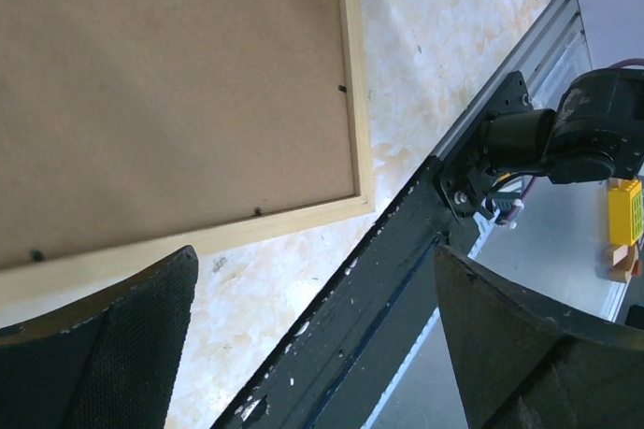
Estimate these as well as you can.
Q: Project the fingertip-to-brown board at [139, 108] vector onto the approach axis: how long is it?
[A] 20.7 cm
[B] 10.0 cm
A: B
Q: Is the brown board to the gripper's left or to its right?
[A] right
[B] left
A: B
